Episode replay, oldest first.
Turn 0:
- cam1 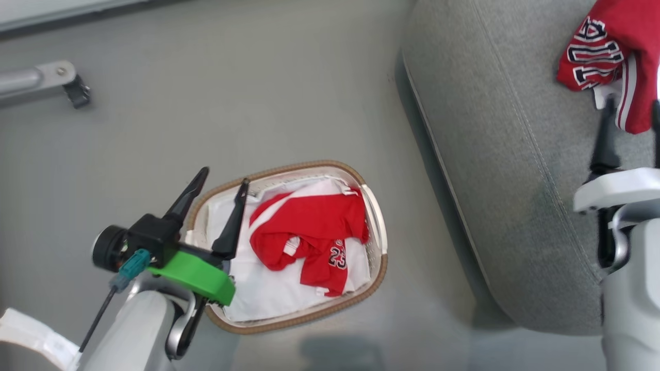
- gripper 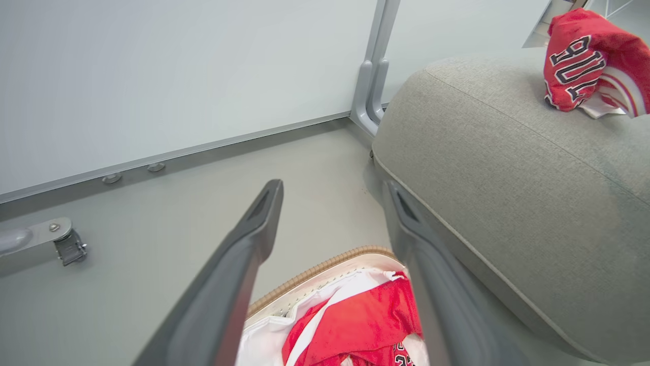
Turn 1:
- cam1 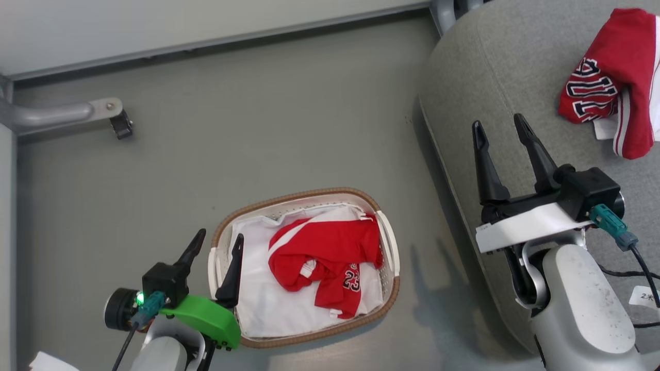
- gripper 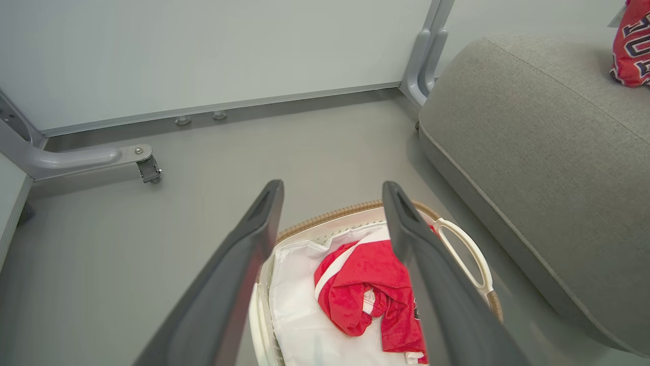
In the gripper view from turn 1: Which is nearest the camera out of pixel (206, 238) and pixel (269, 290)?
pixel (269, 290)
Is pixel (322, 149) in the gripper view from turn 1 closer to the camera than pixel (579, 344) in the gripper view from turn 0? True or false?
false
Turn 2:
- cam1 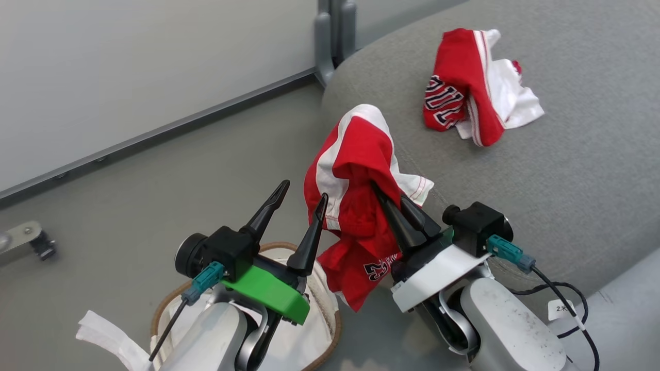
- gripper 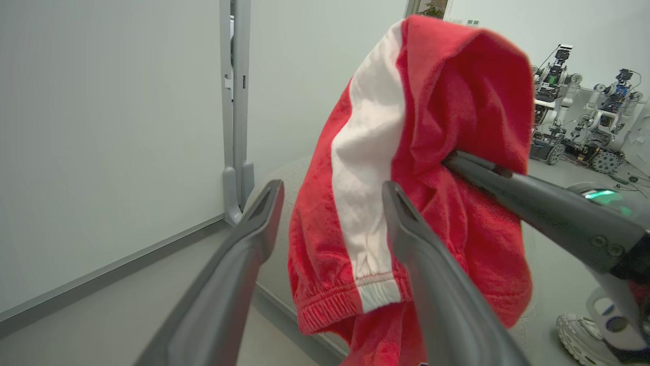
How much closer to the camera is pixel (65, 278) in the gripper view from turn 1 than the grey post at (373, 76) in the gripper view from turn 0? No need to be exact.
352 mm
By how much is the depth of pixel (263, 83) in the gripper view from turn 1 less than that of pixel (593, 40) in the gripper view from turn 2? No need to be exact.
1678 mm
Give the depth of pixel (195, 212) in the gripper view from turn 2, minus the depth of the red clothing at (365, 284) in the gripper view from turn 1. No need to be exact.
333 mm
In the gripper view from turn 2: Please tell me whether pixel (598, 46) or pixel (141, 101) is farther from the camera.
pixel (598, 46)
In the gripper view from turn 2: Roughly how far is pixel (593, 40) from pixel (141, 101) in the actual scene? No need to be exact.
3721 mm
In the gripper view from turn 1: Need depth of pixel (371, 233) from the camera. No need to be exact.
419 mm
